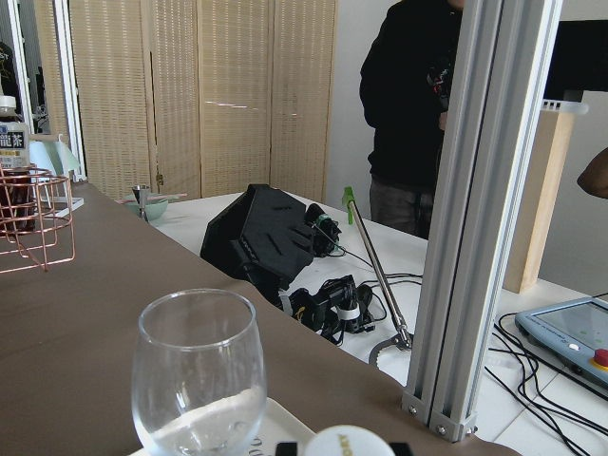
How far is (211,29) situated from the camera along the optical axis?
2.017 m

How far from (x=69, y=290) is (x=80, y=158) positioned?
2.252ft

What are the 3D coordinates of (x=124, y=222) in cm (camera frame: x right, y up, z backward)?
(-39.7, 0.8, -96.7)

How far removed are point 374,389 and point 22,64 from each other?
1.757 meters

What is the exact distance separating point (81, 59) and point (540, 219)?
1587mm

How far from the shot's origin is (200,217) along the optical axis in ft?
4.410

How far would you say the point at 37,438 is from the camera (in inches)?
15.84

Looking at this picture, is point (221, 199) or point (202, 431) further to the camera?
point (221, 199)

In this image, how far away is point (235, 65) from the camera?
2139 mm

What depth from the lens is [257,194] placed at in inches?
35.91

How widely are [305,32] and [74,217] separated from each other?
5.734 ft

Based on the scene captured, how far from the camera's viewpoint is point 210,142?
85.55 inches

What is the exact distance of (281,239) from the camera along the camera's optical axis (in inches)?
33.54

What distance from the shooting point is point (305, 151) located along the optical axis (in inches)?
99.71

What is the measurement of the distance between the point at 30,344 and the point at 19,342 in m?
0.016

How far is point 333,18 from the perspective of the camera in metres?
2.397

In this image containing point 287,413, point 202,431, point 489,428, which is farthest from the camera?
point 489,428

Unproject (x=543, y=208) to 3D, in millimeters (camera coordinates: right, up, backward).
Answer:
(494, 37, -908)

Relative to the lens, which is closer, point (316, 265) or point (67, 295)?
point (67, 295)

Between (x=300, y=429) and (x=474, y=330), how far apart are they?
0.618 ft

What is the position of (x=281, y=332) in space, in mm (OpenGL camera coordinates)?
(-31, -141, -588)

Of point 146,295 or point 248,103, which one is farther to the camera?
point 248,103

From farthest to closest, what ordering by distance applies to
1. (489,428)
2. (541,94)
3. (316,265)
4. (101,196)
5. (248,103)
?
(248,103) > (101,196) > (316,265) > (489,428) > (541,94)
